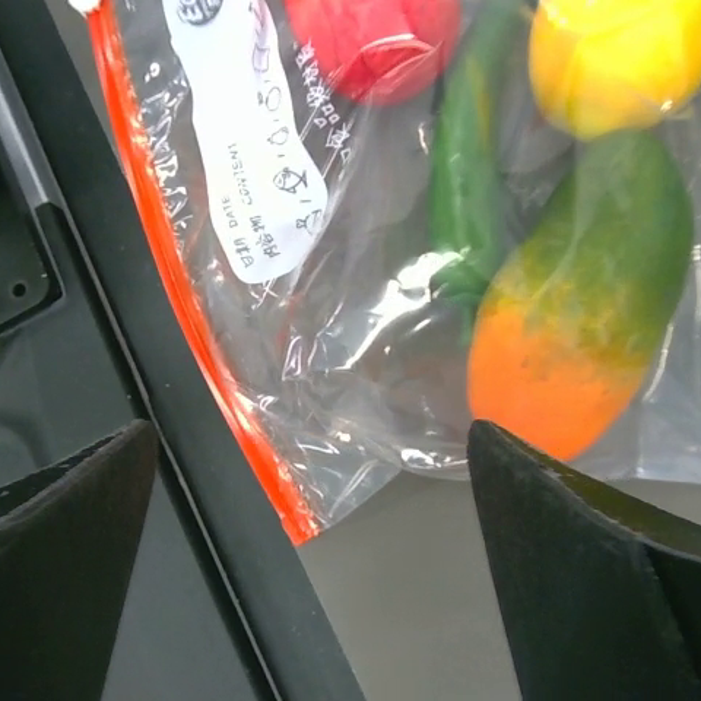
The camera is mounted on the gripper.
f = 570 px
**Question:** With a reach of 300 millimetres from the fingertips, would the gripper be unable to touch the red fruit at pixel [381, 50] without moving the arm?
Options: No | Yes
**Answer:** No

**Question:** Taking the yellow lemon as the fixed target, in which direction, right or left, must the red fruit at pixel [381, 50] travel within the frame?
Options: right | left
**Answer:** right

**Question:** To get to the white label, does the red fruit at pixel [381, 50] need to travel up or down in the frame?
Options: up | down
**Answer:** down

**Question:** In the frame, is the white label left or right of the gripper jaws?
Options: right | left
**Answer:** left

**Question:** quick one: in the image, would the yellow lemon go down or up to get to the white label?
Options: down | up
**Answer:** down

